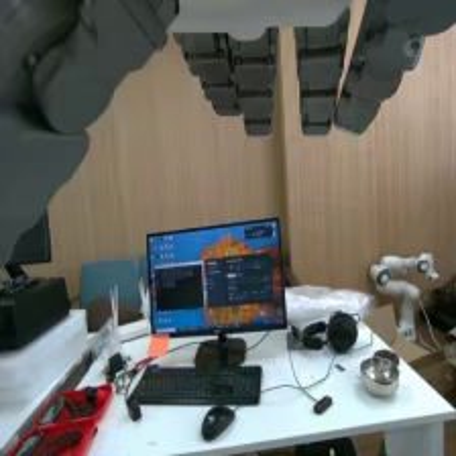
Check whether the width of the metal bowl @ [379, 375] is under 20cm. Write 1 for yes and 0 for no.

1

